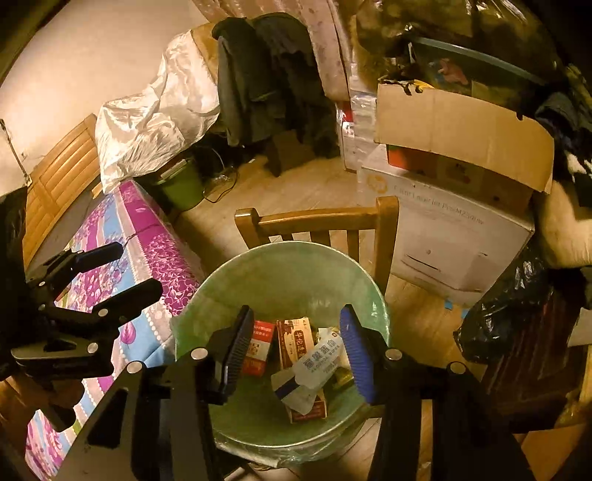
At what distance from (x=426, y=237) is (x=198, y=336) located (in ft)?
1.998

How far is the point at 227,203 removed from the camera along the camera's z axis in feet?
4.497

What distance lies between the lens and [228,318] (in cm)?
32.5

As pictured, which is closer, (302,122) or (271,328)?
(271,328)

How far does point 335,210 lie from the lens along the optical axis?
0.337 meters

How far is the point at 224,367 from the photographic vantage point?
76 mm

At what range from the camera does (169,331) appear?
11.57 inches

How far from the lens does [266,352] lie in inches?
12.62

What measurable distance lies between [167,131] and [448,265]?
1.503 meters

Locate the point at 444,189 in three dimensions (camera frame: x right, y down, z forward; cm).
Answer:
(35.1, -14.7, 43.6)

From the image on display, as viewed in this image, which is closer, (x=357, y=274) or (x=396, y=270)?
(x=357, y=274)

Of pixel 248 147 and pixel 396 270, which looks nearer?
pixel 396 270

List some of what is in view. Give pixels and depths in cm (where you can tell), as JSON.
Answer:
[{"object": "green-lined trash bin", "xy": [281, 270], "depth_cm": 32.2}, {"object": "black bag", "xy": [511, 307]}, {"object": "red Double Happiness box", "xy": [259, 348], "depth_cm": 32.4}, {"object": "white wipes packet", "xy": [322, 361], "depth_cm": 27.3}]

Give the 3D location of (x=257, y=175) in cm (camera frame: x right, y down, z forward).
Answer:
(-26.2, -52.6, 149.2)

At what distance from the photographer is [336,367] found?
26.9 centimetres

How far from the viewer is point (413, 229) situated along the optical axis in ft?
1.934

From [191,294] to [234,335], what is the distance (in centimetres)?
28.0

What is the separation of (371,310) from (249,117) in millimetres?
1115
